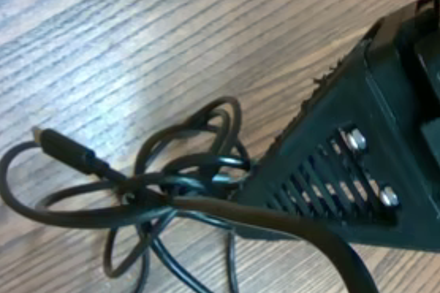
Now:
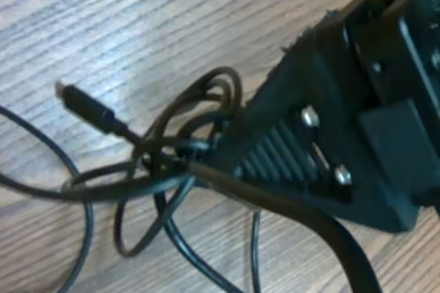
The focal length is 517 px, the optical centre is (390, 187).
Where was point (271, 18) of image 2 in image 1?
[249, 40]
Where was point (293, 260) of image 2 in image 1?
[284, 289]
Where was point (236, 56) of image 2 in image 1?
[214, 82]
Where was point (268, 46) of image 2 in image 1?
[248, 70]
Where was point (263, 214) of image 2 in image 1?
[251, 244]
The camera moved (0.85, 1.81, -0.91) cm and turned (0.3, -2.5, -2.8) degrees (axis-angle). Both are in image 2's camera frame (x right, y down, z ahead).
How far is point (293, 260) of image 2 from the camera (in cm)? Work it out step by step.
Same point in image 1: (284, 289)
Lens distortion: small
Corrected for the turn = (284, 289) rotated by (-0.3, 2.5, 2.8) degrees = (302, 286)
Shift in y = 286 − 260 = 26 px
Pixels from centre = 286 − 187 = 99 px
Depth = (focal length × move down − pixels from centre × move ahead) / shift = (517 × 1.81 − 99 × (-0.91)) / 26 = (935.77 − (-90.09)) / 26 = 1025.86 / 26 = 39.5 cm
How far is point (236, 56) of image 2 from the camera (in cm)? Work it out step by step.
Same point in image 1: (214, 82)
Lens distortion: small
Corrected for the turn = (214, 82) rotated by (-0.3, 2.5, 2.8) degrees = (244, 78)
Shift in y = 78 − 56 = 22 px
Pixels from centre = 78 − 187 = -109 px
Depth = (focal length × move down − pixels from centre × move ahead) / shift = (517 × 1.81 − (-109) × (-0.91)) / 22 = (935.77 − 99.19) / 22 = 836.58 / 22 = 38.0 cm
